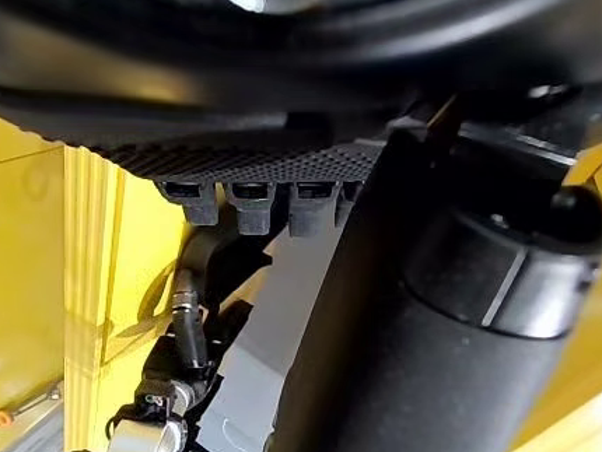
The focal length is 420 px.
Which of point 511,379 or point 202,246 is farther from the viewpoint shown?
point 202,246

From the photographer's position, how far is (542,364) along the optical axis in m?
0.07

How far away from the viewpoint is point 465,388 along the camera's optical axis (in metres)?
0.07

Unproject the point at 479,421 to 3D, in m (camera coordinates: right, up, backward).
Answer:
(0.030, -0.033, -0.070)

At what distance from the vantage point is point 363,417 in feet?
0.24

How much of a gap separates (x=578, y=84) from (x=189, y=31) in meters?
0.05

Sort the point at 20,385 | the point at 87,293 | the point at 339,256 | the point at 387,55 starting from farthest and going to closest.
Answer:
1. the point at 20,385
2. the point at 87,293
3. the point at 339,256
4. the point at 387,55

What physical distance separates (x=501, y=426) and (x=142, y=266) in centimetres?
44.2

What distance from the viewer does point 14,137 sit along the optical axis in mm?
601

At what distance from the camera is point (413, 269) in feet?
0.21

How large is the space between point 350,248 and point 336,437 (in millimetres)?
33

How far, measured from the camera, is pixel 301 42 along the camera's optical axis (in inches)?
2.18

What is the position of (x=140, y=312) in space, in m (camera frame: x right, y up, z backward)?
(-0.195, -0.106, -0.506)

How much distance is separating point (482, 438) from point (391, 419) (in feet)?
0.05

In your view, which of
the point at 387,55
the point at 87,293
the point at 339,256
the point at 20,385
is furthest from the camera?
the point at 20,385

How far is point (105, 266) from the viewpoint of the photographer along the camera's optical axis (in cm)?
42.1

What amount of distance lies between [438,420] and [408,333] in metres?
0.02

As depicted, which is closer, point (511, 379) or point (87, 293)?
point (511, 379)

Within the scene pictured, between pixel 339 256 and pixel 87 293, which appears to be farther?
pixel 87 293

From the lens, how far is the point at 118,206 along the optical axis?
38.4 centimetres

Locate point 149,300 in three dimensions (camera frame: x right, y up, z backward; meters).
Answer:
(-0.184, -0.090, -0.506)

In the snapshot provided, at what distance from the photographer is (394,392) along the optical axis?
7.1 centimetres
